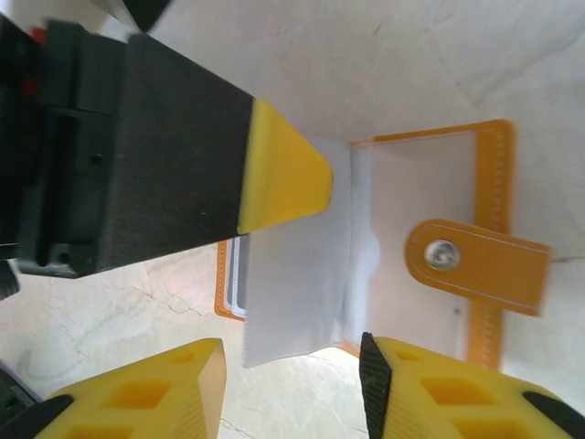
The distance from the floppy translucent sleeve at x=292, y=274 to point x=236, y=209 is 6 cm.
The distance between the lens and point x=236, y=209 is 9 cm.
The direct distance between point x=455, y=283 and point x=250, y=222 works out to 7 cm.
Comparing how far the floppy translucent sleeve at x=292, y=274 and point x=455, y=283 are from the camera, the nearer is point x=455, y=283.
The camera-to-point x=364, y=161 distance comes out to 18 cm.
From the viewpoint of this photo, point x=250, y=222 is 9 cm away.
